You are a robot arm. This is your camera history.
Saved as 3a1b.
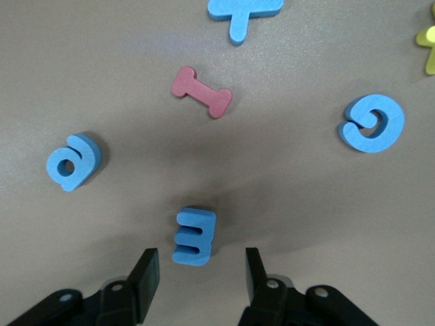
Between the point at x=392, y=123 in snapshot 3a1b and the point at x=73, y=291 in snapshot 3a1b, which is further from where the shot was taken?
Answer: The point at x=392, y=123 in snapshot 3a1b.
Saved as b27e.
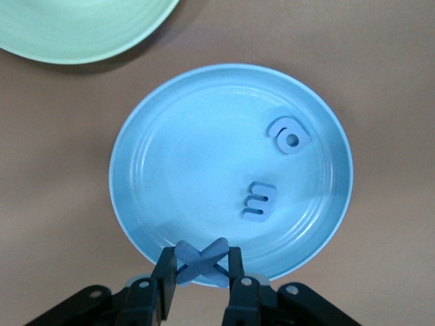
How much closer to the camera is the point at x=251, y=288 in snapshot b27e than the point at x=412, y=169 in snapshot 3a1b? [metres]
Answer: 0.043 m.
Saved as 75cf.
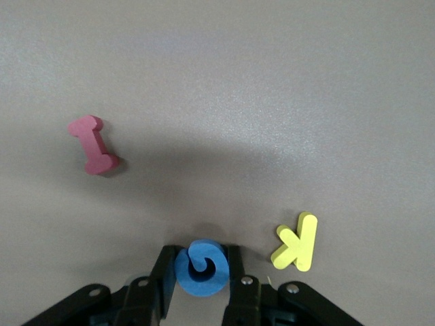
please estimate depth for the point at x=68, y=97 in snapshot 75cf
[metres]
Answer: 0.147 m.
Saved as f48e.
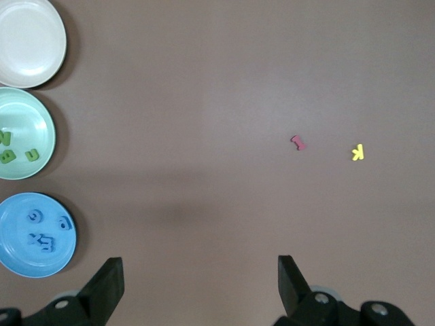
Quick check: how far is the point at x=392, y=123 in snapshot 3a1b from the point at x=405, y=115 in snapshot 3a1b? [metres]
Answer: 0.015 m.
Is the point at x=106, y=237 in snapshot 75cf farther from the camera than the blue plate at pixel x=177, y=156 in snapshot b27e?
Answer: No.
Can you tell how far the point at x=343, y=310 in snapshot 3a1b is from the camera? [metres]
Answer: 0.095 m.
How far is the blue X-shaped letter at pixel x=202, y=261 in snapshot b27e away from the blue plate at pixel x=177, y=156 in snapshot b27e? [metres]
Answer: 0.105 m.
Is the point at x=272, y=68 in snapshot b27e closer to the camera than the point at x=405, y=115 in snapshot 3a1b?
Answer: No.
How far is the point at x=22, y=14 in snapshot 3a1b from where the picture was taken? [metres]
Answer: 0.141 m.
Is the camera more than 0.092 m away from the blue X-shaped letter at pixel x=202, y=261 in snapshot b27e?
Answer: Yes.
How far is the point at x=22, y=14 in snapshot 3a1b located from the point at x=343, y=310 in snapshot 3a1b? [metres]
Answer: 0.207 m.
